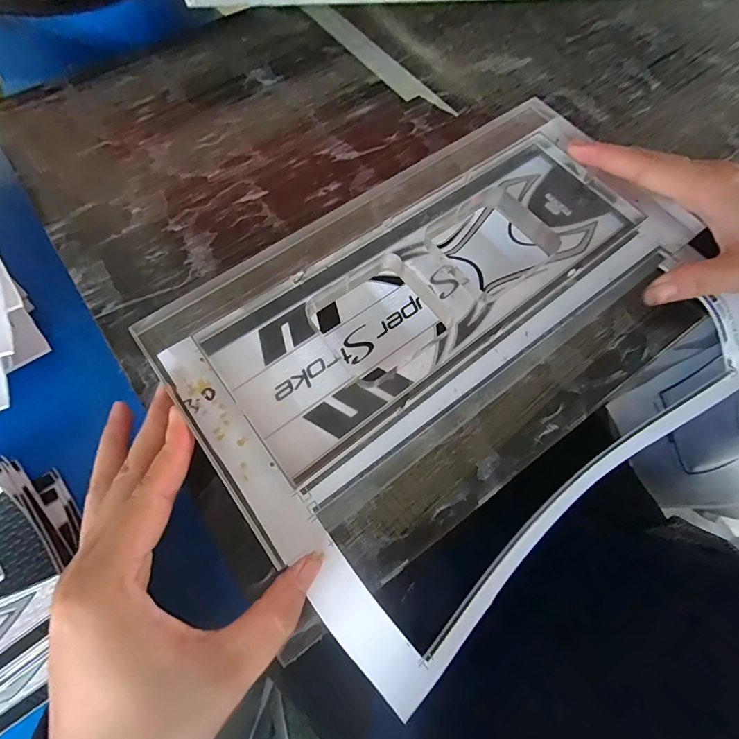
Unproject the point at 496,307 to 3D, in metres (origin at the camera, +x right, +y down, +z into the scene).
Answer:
(0.075, -0.037, 0.240)

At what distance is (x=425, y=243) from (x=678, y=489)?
1.587 feet

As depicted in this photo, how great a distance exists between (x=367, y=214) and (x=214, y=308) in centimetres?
11.9

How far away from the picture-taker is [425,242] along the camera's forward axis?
0.832 feet

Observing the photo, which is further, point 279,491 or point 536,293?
point 536,293

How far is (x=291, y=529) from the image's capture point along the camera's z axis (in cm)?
19.8

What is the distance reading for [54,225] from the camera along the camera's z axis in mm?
271

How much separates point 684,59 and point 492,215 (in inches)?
11.07

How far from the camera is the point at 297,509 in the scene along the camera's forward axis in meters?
0.201

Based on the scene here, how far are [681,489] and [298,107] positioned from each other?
0.594 metres

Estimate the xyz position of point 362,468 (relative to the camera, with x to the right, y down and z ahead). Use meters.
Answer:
(-0.004, 0.050, 0.205)

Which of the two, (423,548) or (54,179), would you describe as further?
(54,179)

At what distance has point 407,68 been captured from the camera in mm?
346

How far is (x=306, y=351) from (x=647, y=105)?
0.353 meters

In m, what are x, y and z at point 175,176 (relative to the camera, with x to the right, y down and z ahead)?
(-0.140, -0.139, 0.291)

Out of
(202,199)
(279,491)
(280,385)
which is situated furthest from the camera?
(202,199)

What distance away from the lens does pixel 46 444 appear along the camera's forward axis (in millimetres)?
235

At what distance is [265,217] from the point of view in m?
0.280

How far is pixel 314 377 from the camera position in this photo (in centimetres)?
22.9

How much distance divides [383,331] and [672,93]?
1.085ft

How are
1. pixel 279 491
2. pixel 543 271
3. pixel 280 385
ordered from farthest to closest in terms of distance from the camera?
pixel 543 271 → pixel 280 385 → pixel 279 491

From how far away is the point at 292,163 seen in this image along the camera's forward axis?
30.0 centimetres

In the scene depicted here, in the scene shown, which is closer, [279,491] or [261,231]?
[279,491]
